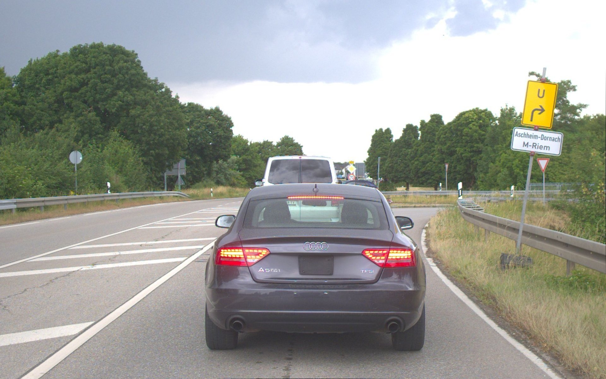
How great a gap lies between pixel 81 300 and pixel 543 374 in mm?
6309

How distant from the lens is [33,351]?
912cm

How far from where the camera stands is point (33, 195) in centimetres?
4266

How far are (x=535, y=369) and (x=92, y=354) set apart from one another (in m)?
3.65

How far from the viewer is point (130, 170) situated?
70.0m

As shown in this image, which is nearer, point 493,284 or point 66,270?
point 493,284

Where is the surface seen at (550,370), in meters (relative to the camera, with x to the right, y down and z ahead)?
(1.91, 1.40, 8.27)

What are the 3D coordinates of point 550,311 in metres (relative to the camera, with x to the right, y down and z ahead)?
(2.47, 1.24, 10.67)

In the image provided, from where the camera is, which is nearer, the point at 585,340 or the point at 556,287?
the point at 585,340

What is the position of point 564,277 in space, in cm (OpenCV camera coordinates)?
(336, 116, 1379)

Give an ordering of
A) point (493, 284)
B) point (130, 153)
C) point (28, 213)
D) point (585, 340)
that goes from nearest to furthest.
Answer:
point (585, 340) < point (493, 284) < point (28, 213) < point (130, 153)

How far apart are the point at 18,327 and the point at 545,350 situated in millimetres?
4967

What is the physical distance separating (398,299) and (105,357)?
2.52 metres

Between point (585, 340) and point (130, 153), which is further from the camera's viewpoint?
point (130, 153)

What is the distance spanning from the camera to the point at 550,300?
11.3 meters

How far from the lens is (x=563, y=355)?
8.72 metres

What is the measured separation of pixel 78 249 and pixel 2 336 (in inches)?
456

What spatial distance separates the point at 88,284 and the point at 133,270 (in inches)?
82.8

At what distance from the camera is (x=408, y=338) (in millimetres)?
8221

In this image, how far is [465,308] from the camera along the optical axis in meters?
12.1

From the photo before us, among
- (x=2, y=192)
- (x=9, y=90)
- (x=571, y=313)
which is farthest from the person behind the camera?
(x=9, y=90)

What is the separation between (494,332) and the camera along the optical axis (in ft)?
34.0

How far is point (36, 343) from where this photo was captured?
9.55m
